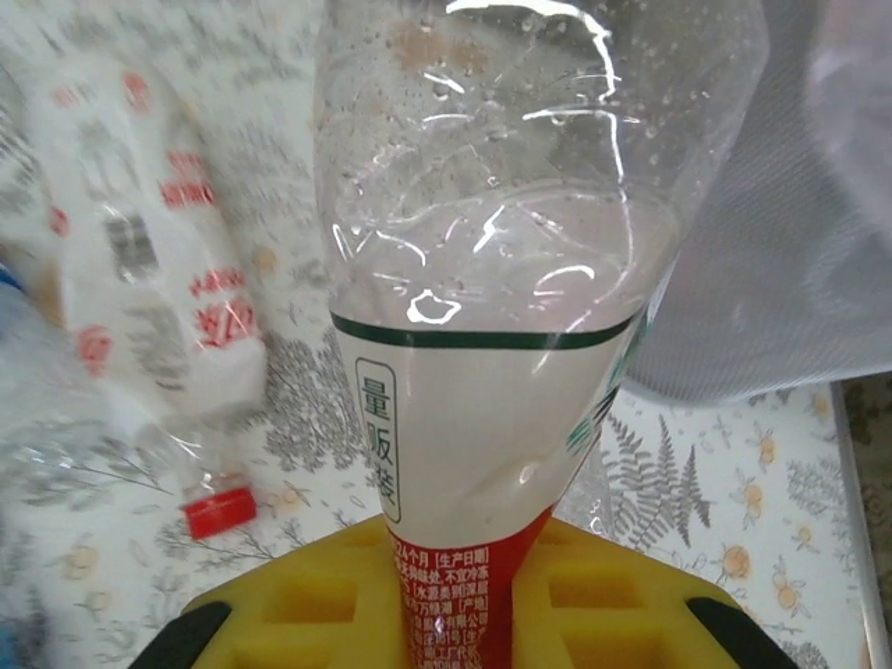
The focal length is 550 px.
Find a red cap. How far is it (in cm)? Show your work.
Pixel: (215, 514)
Endpoints: (214, 495), (226, 529)
Size in the image = sqrt((226 - 214)^2 + (529 - 495)^2) = 36 px
Actual size ≈ 1.6 cm
Distance = focal length * actual size / size in the image = 550 * 1.6 / 36 = 24.4 cm
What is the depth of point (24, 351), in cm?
25.7
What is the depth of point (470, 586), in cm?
6.0
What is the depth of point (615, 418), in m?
0.33
